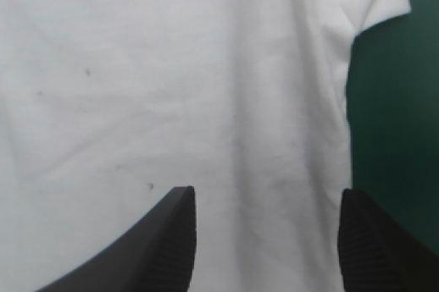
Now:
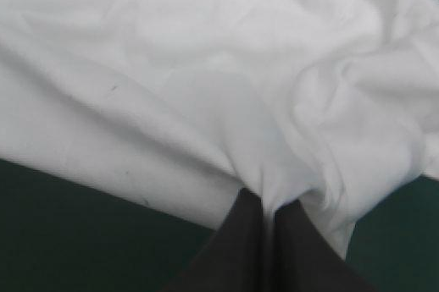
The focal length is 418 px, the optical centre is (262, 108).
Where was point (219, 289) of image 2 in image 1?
on the gripper
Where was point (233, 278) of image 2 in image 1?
on the gripper
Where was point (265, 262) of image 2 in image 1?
on the gripper
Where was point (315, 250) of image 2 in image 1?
on the gripper
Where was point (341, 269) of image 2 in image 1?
on the gripper
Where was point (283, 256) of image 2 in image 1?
on the gripper
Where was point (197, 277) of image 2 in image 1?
on the gripper
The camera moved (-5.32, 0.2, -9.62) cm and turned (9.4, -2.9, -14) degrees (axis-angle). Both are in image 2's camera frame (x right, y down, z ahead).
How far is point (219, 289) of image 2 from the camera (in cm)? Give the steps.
In image 1: it moves with the camera, so can't triangulate
Depth ≈ 7.0 cm
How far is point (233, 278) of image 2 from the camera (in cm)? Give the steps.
In image 1: it moves with the camera, so can't triangulate
Depth ≈ 7.5 cm
